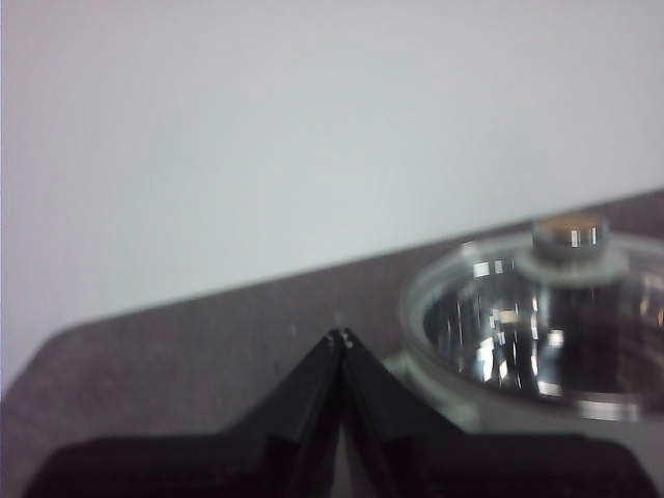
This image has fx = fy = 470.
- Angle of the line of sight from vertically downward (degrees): 70°
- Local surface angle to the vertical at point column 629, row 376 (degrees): 23°
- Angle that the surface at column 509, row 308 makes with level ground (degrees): 70°
